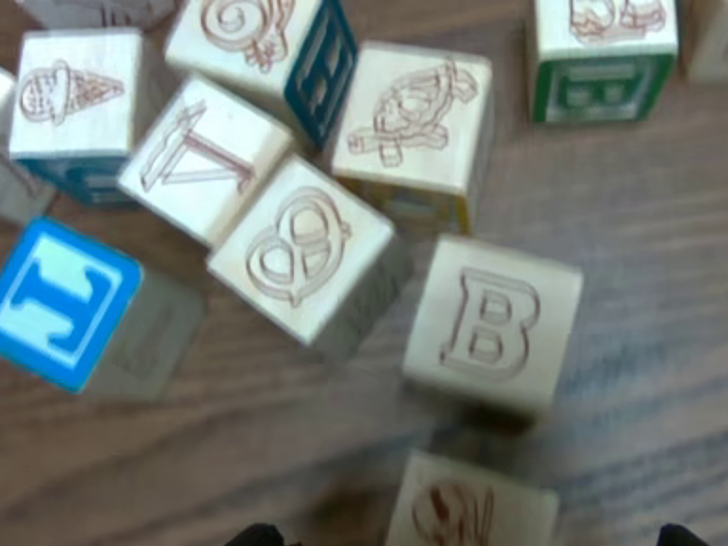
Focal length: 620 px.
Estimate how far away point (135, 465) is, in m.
0.154
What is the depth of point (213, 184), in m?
0.131
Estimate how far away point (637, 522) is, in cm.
14.2
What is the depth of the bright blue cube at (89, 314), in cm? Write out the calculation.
Actual size ≈ 3.1 cm
Edges: (53, 384), (122, 253)
Size in pixels = √((122 − 53)² + (384 − 253)²) = 148 px
Depth = focal length × actual size / size in pixels = 620 × 3.1 / 148 = 13.0 cm
